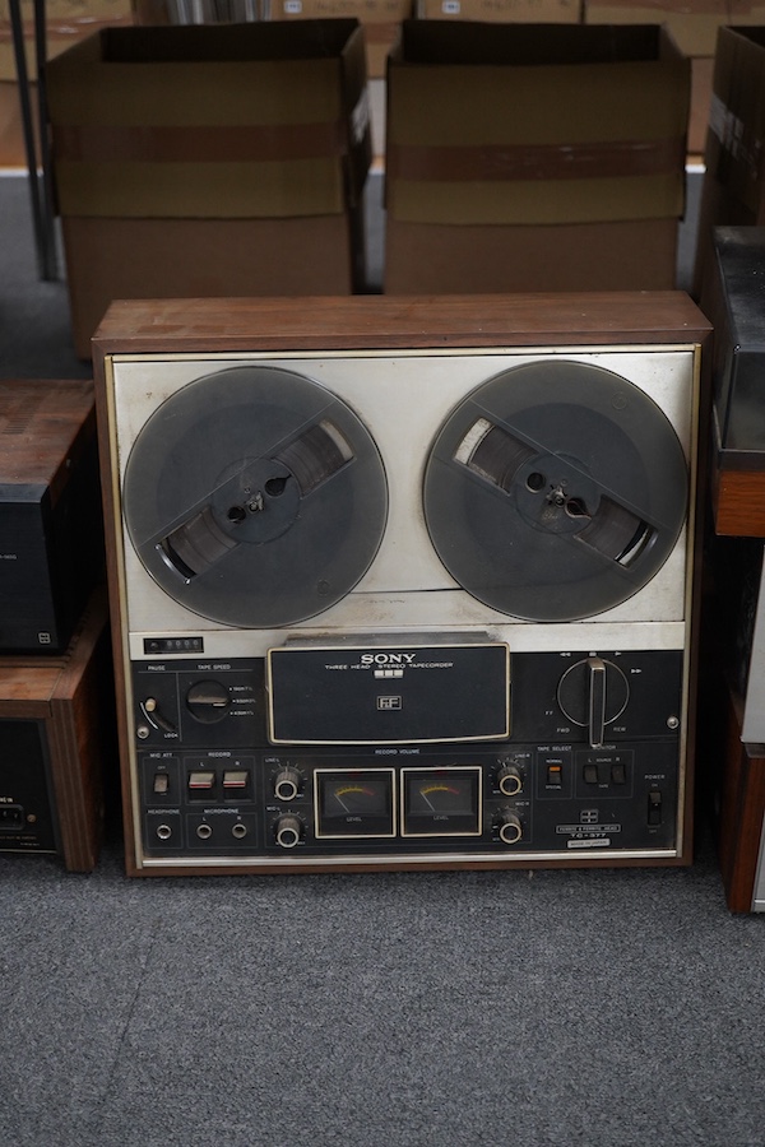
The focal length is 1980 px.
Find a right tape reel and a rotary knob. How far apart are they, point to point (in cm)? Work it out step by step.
Right tape reel: pixel (556, 490), depth ≈ 131.9 cm
Rotary knob: pixel (593, 696), depth ≈ 137.1 cm
Gap in the image plane ≈ 14.4 cm
Depth gap = 137.1 − 131.9 = 5.2 cm
Distance = √(gap in the image plane² + depth gap²) = √(14.4² + 5.2²) = 15.3 cm
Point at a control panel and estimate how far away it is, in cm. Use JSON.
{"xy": [416, 788], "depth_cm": 140.7}
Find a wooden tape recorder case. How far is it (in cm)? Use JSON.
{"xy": [404, 577], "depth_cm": 135.8}
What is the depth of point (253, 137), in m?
1.831
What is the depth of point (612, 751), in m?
1.401
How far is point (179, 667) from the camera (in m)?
1.379
